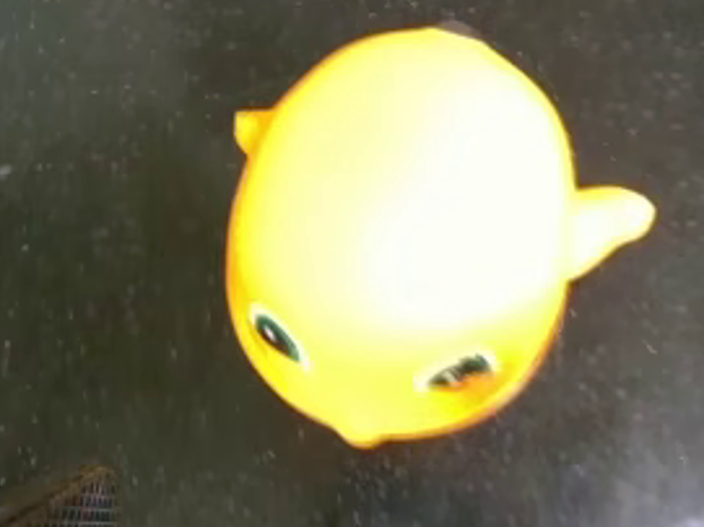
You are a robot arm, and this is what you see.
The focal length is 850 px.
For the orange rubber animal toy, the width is 6.4 cm.
